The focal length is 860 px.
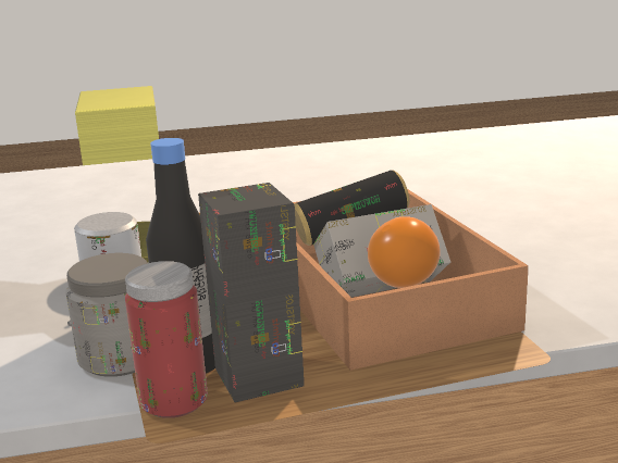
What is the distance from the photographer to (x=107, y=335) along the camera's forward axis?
2.723 ft

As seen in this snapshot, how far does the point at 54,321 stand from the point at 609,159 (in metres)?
0.967

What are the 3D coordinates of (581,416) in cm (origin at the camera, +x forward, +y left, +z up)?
(227.5, -72.8, -49.6)

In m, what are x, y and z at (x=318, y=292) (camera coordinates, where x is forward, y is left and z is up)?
(0.901, -0.010, -0.065)

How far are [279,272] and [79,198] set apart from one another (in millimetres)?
718

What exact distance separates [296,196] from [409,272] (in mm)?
501

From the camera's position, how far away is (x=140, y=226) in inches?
44.47

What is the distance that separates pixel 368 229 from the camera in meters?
0.957

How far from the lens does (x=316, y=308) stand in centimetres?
91.7

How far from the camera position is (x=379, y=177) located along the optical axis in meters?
1.021

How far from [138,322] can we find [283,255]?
139 millimetres

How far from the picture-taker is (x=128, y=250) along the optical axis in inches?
35.90

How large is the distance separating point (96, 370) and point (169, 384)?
12.3 centimetres

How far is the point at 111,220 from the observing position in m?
0.924

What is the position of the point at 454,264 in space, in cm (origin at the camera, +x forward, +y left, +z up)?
(102.0, -17.3, -4.0)

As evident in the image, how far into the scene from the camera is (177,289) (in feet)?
2.418

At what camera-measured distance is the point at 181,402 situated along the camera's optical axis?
769 millimetres
